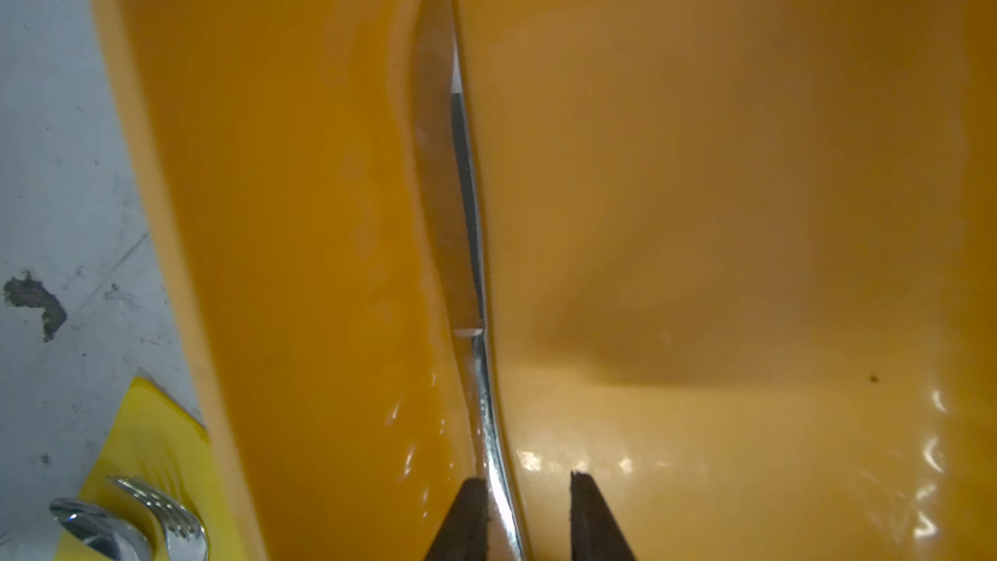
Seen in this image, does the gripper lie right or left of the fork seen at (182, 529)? Right.
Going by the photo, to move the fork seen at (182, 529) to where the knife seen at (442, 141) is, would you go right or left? Right.
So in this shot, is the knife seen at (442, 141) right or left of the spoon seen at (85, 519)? Right.
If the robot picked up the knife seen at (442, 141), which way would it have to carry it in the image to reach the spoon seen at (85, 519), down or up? Down.
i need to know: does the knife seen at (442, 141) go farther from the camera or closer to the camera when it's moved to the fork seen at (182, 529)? Farther.
